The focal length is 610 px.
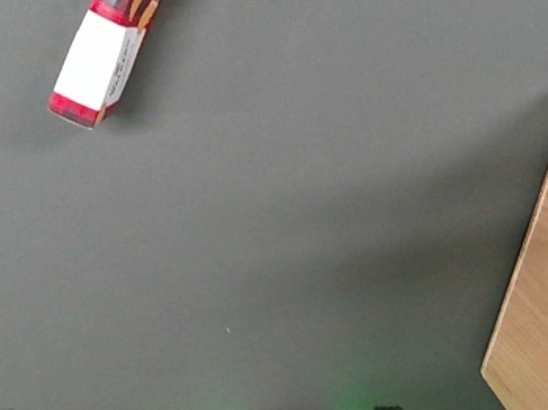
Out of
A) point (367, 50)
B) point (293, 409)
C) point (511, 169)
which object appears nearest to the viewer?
point (367, 50)

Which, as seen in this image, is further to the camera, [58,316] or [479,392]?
[479,392]

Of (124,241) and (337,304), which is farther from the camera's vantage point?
(337,304)

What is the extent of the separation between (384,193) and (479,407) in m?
0.302

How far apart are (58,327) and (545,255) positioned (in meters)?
0.525

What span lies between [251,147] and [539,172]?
30.6 cm

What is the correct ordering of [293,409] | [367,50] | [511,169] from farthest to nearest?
[293,409] → [511,169] → [367,50]

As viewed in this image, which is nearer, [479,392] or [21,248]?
[21,248]

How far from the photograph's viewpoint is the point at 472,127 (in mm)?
637

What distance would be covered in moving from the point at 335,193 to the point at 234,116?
13.4cm

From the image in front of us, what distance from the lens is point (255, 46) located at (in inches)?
23.47

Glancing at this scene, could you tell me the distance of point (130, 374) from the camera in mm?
690

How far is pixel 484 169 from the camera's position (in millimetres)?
652

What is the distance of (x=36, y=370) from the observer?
2.228ft

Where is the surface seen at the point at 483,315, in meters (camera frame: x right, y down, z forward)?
(0.236, 0.126, 0.702)

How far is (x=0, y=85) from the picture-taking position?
0.585 m

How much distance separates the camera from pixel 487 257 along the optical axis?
68.1 cm

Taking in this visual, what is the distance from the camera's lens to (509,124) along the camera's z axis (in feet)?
2.100

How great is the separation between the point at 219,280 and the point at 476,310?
0.293 meters

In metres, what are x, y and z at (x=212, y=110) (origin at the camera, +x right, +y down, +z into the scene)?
(-0.063, -0.095, 0.610)

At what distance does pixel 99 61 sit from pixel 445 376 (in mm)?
523

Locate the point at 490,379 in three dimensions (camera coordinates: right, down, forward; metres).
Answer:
(0.243, 0.197, 0.693)

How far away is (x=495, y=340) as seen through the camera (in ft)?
2.292
